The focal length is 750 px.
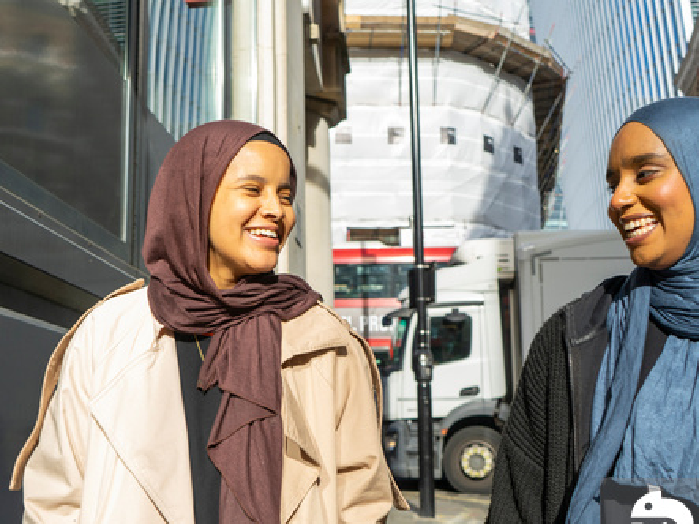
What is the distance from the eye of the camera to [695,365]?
5.32ft

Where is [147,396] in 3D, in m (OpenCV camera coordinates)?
(-0.44, 0.29, 1.62)

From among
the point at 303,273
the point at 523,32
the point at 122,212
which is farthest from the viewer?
the point at 523,32

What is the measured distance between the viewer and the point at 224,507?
1552 millimetres

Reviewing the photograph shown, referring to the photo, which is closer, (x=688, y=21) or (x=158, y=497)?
(x=158, y=497)

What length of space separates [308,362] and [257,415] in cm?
24

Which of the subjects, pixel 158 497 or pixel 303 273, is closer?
pixel 158 497

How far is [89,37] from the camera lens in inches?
137

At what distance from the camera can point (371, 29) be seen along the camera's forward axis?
3306 centimetres

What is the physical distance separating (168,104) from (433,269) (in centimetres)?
532

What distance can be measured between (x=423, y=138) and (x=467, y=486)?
24521mm

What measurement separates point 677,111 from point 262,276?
1060 millimetres

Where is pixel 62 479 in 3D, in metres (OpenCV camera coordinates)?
(-0.62, 0.47, 1.59)

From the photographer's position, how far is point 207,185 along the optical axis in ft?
6.03

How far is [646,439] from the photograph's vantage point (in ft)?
5.18

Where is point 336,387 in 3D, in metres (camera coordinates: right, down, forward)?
(-0.03, 0.31, 1.81)

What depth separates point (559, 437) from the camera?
1.72 m

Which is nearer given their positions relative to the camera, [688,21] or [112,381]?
[112,381]

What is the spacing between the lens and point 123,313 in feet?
5.90

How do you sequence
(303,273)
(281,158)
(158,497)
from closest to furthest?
(158,497) → (281,158) → (303,273)

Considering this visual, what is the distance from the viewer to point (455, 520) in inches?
322

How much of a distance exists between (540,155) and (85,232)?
43.4 meters

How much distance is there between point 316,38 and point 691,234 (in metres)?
8.74
